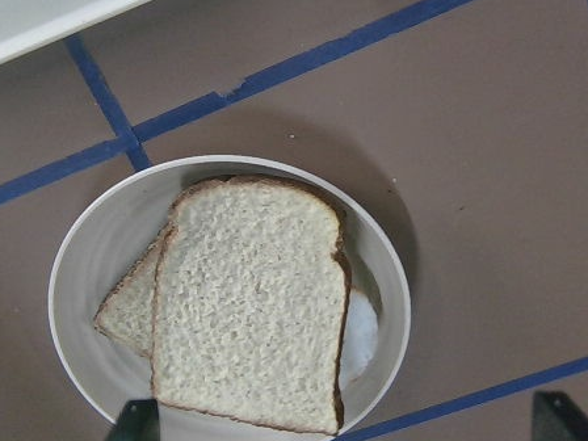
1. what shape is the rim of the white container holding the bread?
It's round.
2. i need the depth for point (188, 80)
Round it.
0.31 m.
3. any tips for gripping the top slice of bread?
Pinch it gently by the crust with low force so it doesn't squash or tear.
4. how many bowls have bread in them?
just one
